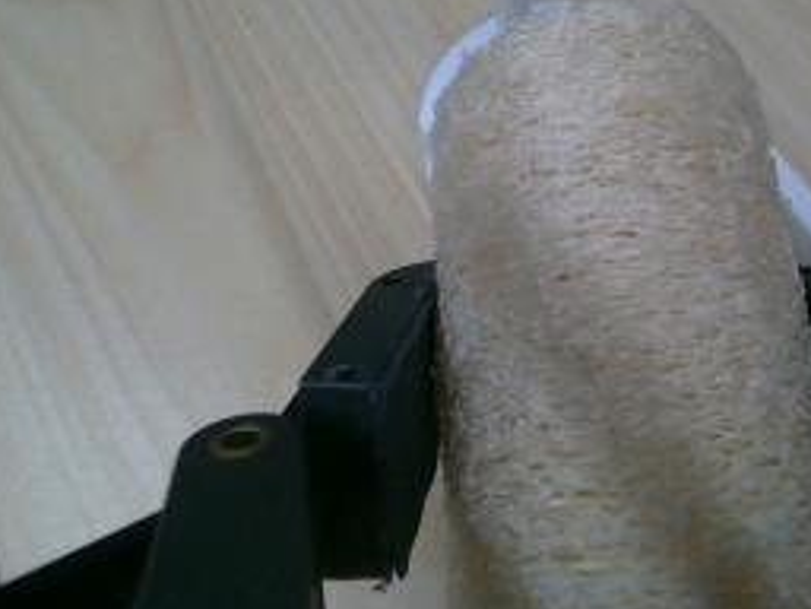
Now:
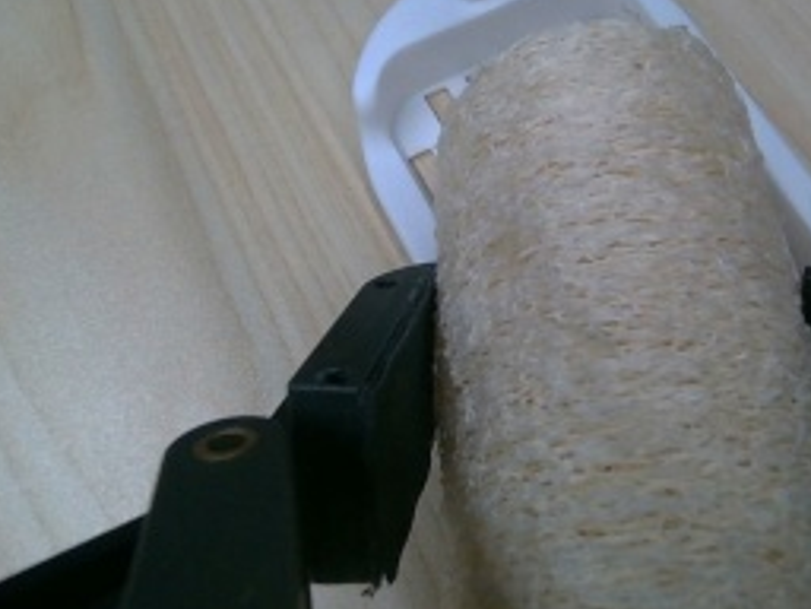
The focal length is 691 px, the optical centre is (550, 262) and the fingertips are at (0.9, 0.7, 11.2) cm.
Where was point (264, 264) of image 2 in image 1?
[345, 266]
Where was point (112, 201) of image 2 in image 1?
[218, 218]
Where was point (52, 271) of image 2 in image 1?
[171, 277]
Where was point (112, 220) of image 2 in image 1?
[218, 233]
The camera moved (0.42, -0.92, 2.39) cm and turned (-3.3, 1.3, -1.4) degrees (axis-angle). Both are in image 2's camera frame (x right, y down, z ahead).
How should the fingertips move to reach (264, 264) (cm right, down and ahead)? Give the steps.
In image 1: (345, 266)
Lens distortion: small
Corrected for the turn = (345, 266) rotated by (3.3, -1.3, 1.4) degrees = (328, 221)
Parallax in x = 328 - 264 = 64 px
Pixels from centre = 328 - 550 = -222 px
Depth = (focal length * move right - pixels from centre * move ahead) / parallax = (691 * 0.42 - (-222) * 2.39) / 64 = (290.22 - (-530.58)) / 64 = 820.8 / 64 = 12.8 cm
Right of the camera = (x - centre x) * depth / focal length = (264 - 550) * 12.8 / 691 = -5.3 cm
Down from the camera = (y - centre y) * depth / focal length = (264 - 262) * 12.8 / 691 = 0.0 cm
From the fingertips = (right, down, depth) - fingertips = (-5.3, 0.0, 12.8) - (0.9, 0.7, 11.2) = (-6.2, -0.7, 1.6) cm
Is that point where the fingertips would close? no
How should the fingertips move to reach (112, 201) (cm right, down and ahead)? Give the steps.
In image 1: (218, 218)
Lens distortion: small
Corrected for the turn = (218, 218) rotated by (3.3, -1.3, 1.4) degrees = (198, 169)
Parallax in x = 198 - 112 = 86 px
Pixels from centre = 198 - 550 = -352 px
Depth = (focal length * move right - pixels from centre * move ahead) / parallax = (691 * 0.42 - (-352) * 2.39) / 86 = (290.22 - (-841.28)) / 86 = 1131.5 / 86 = 13.2 cm
Right of the camera = (x - centre x) * depth / focal length = (112 - 550) * 13.2 / 691 = -8.4 cm
Down from the camera = (y - centre y) * depth / focal length = (201 - 262) * 13.2 / 691 = -1.2 cm
From the fingertips = (right, down, depth) - fingertips = (-8.4, -1.2, 13.2) - (0.9, 0.7, 11.2) = (-9.3, -1.9, 2.0) cm
Is that point where the fingertips would close? no
